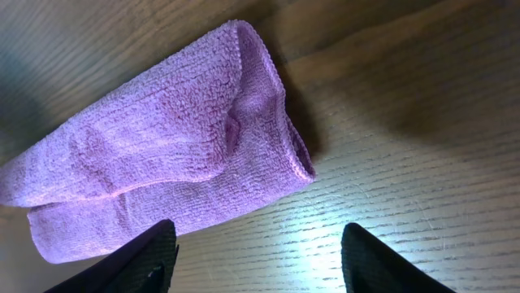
Query: Moving forward 3 centimetres along where it's aimed, does the hand stay short of the purple cloth near column 183, row 150? True or false?
Result: True
Query: Determine whether the purple cloth near column 183, row 150 is positioned to the right of the gripper in the frame. True or false?
Result: False
